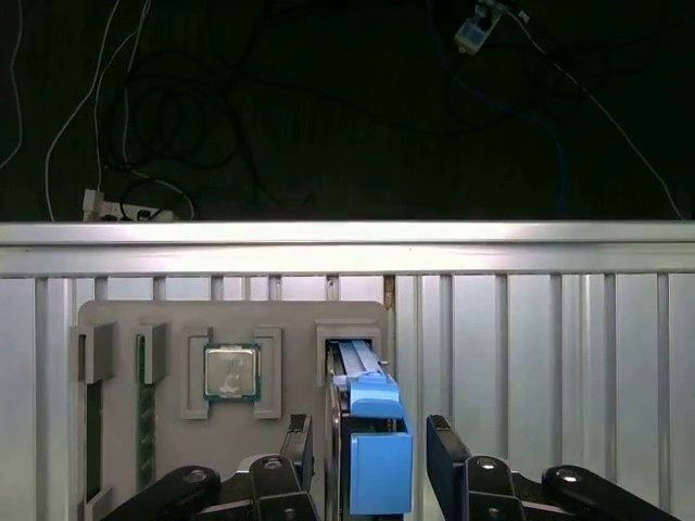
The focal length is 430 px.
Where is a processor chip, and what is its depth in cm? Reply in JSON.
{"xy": [230, 372], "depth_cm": 27.5}
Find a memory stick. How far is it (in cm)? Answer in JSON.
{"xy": [144, 424], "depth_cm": 27.0}
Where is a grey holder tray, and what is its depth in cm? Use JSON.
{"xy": [121, 314], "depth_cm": 28.3}
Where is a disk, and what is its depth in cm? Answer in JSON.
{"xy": [380, 468], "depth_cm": 14.0}
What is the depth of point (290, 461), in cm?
11.0
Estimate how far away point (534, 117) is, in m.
1.158
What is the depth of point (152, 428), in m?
0.280
